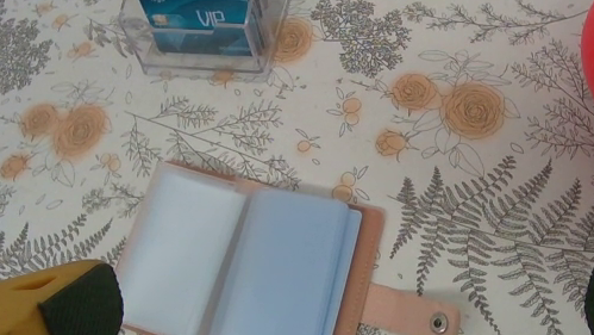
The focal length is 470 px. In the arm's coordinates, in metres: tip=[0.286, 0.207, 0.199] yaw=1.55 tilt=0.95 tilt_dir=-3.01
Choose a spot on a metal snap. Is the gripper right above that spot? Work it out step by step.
Metal snap: pixel (438, 322)
Spot straight below the gripper: (422, 326)
Gap right in the picture ≈ 0.009 m
Gap up in the picture ≈ 0.002 m
Picture right, in the arm's axes = (cos(yaw), sin(yaw)) = (cos(1.55), sin(1.55)) = (0.021, 1.000)
Picture up, in the arm's axes = (-sin(yaw), cos(yaw)) = (-1.000, 0.021)
Move = gap right * picture right + gap up * picture up = 0.009 * (0.021, 1.000) + 0.002 * (-1.000, 0.021) = (-0.002, 0.009) m
New position = tip + move = (0.286, 0.207) + (-0.002, 0.009) = (0.284, 0.216) m
Length of the move = sqrt((-0.002)^2 + 0.009^2) = 0.009 m
Lined up (within 0.02 m)? 0.009 < 0.02, so yes
